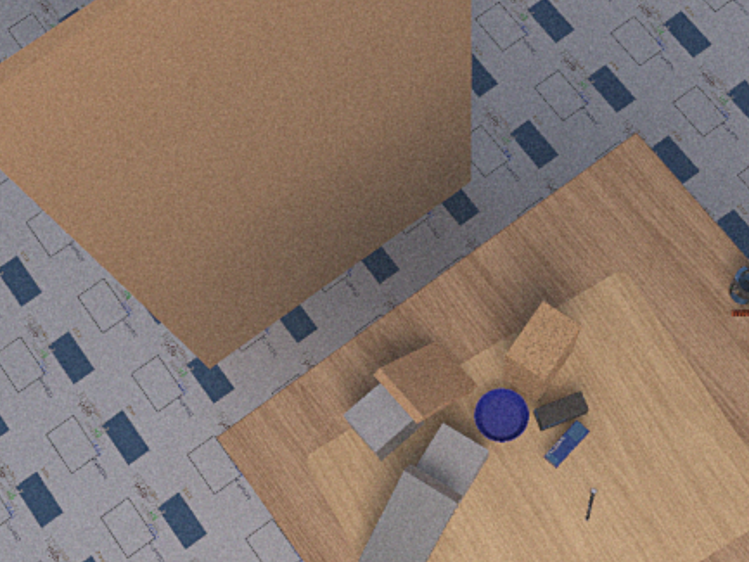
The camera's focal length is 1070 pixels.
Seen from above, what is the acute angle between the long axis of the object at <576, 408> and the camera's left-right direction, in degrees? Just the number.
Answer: 20
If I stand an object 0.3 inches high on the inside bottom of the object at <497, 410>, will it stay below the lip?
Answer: yep
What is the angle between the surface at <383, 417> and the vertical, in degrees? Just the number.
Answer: 90
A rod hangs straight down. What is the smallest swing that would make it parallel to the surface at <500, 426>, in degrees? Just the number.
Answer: 89
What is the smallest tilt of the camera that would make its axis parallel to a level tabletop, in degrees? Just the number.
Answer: 71
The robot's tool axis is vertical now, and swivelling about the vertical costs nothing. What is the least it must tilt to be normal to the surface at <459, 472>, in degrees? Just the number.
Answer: 1
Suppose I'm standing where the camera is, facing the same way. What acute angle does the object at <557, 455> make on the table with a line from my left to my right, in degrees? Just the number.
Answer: 46
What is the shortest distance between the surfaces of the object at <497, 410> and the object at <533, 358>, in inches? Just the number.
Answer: 0.3
